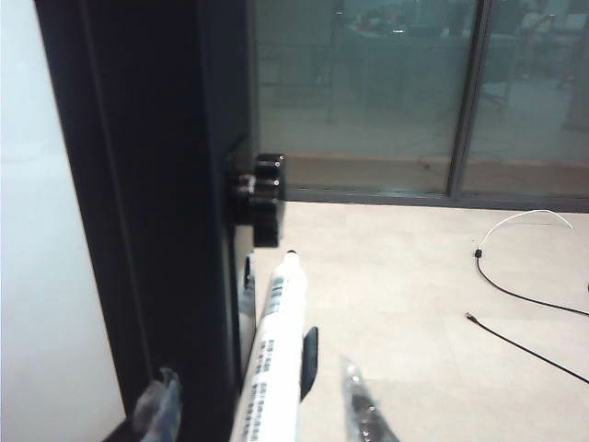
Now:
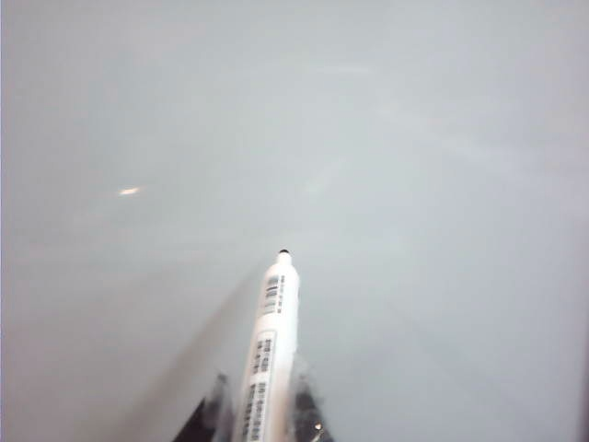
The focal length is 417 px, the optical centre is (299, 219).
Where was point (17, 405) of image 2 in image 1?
out of view
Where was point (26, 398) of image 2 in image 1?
out of view
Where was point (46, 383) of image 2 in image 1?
out of view
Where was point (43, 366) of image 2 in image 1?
out of view
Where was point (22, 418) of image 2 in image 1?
out of view
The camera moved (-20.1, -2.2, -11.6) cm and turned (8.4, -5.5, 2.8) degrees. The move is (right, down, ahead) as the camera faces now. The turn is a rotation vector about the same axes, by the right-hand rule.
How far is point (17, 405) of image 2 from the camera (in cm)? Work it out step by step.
In image 1: out of view, so can't triangulate
Estimated depth ≈ 28.8 cm
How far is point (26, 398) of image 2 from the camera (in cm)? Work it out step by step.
In image 1: out of view, so can't triangulate
Estimated depth ≈ 28.7 cm
